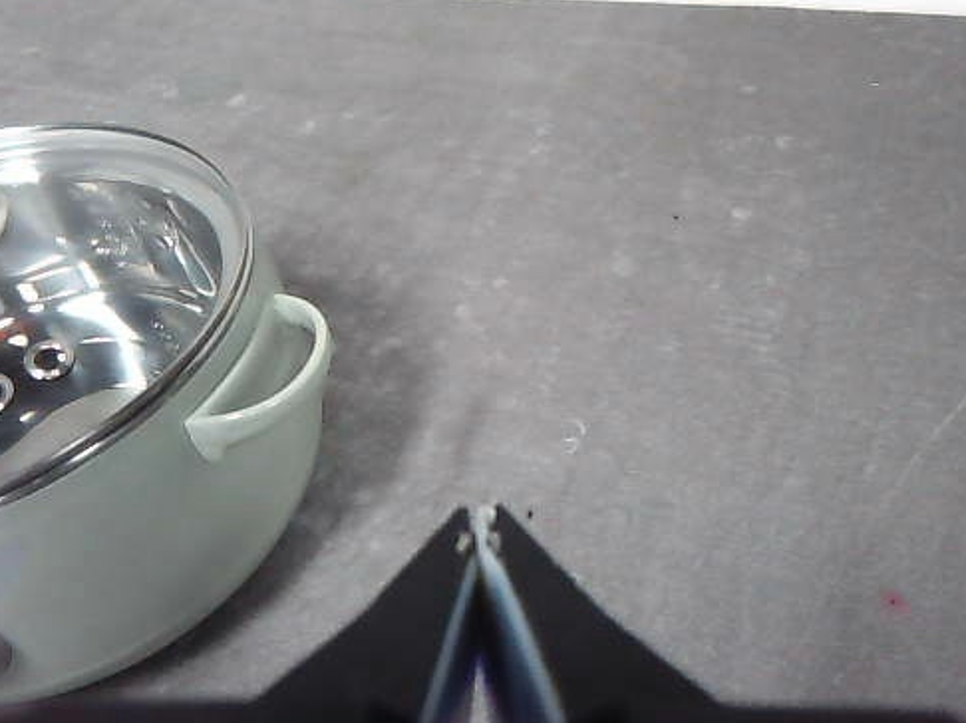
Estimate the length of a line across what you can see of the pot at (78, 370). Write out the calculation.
Real size ≈ 25.3 cm
Edge pixels: (80, 128), (80, 684)
Size in pixels = 684 - 128 = 556 px
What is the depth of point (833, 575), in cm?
38.4
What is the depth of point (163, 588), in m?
0.35
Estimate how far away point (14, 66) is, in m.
0.80
